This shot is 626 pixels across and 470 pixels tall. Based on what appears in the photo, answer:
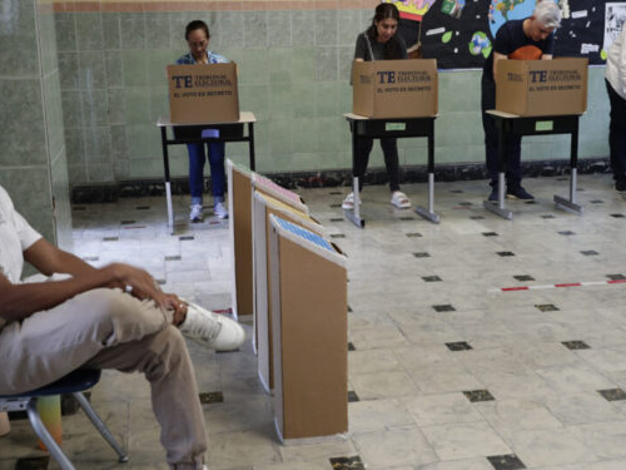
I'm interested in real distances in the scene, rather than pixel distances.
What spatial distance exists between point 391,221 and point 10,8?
4.01 m

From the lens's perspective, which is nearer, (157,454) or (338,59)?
(157,454)

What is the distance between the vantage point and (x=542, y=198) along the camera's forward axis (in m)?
7.20

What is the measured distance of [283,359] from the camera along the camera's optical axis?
279 cm

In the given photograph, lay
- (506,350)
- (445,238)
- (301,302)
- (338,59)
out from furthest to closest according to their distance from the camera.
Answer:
(338,59) > (445,238) > (506,350) > (301,302)

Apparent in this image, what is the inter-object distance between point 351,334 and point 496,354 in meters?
0.70

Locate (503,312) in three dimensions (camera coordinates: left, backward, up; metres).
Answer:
(-0.98, -4.27, -0.40)

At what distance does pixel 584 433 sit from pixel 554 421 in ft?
0.41

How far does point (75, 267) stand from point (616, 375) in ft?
7.29

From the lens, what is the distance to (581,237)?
19.1 feet

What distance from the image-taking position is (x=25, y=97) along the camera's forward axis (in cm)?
294

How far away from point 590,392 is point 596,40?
565cm

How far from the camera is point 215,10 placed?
7.35 m

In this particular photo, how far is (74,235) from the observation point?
243 inches

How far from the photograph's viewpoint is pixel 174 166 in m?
7.69

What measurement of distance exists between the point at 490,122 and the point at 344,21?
5.45 feet

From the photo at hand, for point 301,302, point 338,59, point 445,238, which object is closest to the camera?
point 301,302

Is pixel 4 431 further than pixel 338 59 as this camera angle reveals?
No

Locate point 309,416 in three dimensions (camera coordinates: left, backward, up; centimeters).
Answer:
(1, -289, -63)

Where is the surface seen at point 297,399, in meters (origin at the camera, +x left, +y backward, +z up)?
(0.05, -2.86, -0.56)

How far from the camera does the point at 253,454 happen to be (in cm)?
285

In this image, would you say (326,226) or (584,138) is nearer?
(326,226)

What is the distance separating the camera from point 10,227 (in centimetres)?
247
